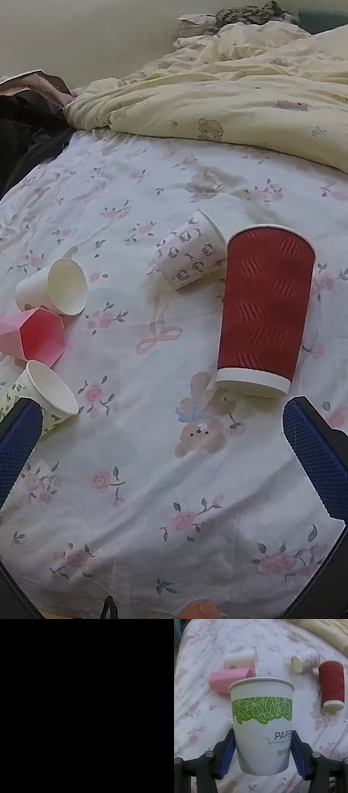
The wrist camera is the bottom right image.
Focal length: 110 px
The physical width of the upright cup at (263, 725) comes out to 5.1 centimeters.
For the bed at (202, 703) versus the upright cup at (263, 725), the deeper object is the bed.
